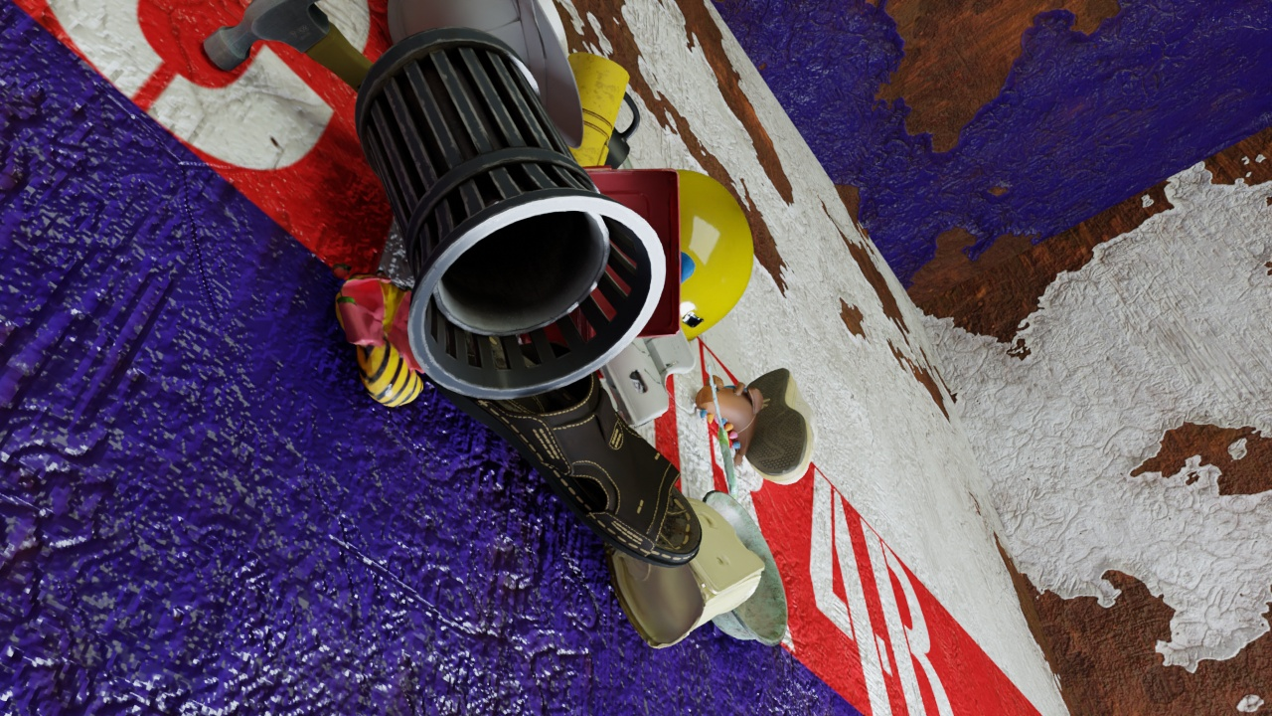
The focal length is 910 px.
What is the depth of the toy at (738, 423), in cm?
109.2
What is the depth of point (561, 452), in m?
0.639
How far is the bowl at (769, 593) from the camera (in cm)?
89.4
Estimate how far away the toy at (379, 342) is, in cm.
61.0
